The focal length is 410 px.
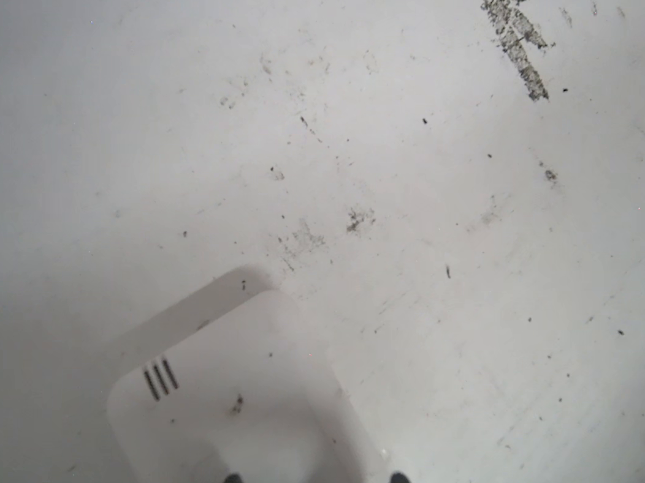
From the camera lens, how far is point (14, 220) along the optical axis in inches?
4.34

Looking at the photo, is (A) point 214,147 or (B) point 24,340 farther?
(A) point 214,147

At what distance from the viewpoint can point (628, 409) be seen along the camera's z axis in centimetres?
14.9

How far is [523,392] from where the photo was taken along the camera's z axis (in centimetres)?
13.9

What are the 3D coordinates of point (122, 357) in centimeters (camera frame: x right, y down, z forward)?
(-5.4, 2.9, 11.0)

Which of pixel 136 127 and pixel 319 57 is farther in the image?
pixel 319 57

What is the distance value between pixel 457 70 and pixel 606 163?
73mm

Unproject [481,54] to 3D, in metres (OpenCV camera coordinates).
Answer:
(0.063, -0.069, 0.168)

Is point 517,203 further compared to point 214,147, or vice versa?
point 517,203

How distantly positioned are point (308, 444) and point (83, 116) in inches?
4.23

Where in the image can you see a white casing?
(238,383)

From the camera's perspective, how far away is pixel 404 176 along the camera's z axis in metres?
0.145

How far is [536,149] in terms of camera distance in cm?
16.5

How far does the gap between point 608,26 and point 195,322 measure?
214 millimetres

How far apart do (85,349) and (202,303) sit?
3.2 cm

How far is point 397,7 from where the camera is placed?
162 millimetres

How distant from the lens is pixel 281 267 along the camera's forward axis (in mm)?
127

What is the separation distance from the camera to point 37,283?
108 mm
